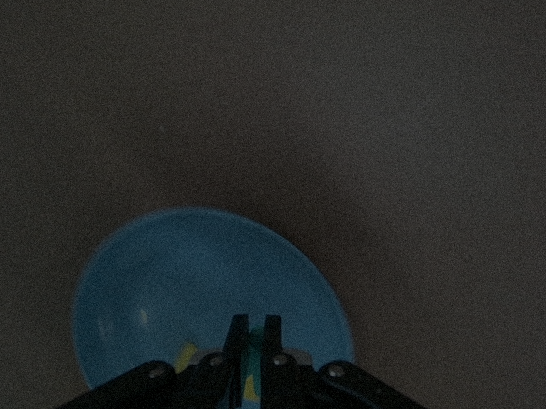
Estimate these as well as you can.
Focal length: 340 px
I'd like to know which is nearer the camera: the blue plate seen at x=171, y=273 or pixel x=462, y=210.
Pixel x=462, y=210.

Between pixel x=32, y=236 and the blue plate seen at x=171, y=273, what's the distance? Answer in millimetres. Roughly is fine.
122 mm.

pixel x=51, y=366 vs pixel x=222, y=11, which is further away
Pixel x=51, y=366.

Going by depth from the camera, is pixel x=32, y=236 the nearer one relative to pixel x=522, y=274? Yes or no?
No.

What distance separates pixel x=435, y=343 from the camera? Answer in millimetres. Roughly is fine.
225 mm.

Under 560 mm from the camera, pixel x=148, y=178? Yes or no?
Yes.

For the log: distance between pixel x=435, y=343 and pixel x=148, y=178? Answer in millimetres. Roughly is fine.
230 mm.

